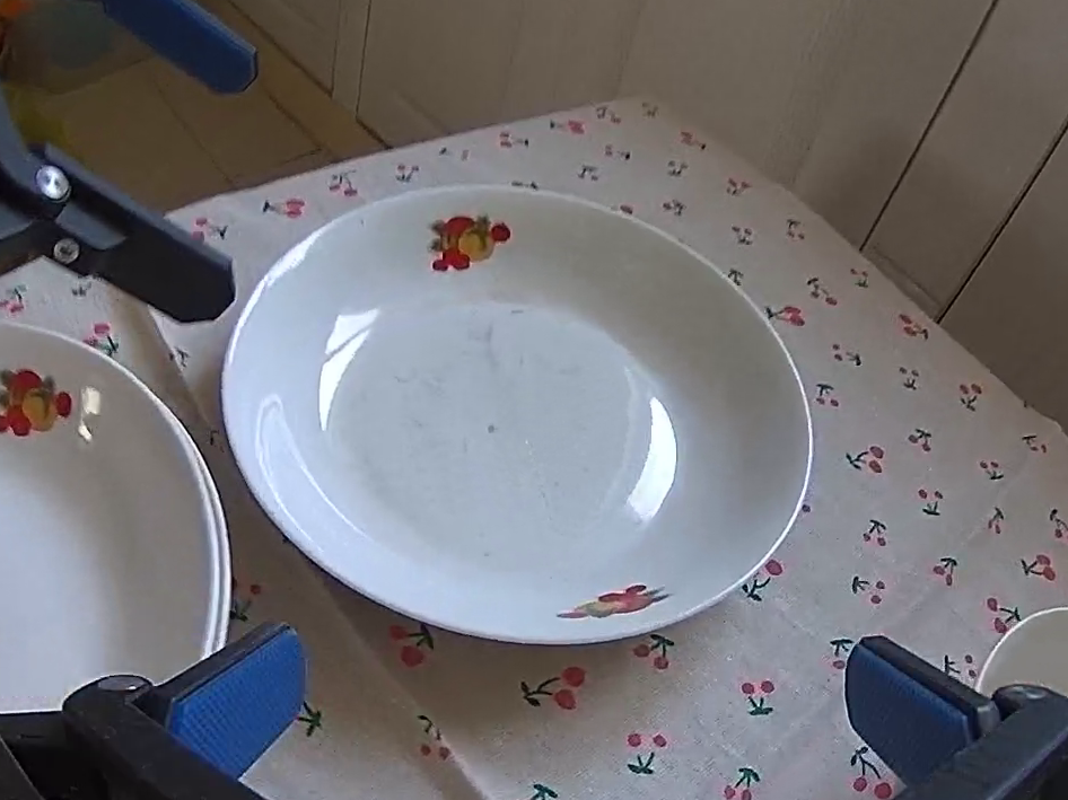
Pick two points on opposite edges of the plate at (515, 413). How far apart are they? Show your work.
Actual size ≈ 17.9 cm
Edges: (226, 356), (807, 472)
Apparent size = sqrt((807 - 226)^2 + (472 - 356)^2) = 592 px
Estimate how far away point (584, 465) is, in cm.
27.6
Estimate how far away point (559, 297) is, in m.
0.314
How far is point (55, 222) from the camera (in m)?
0.126
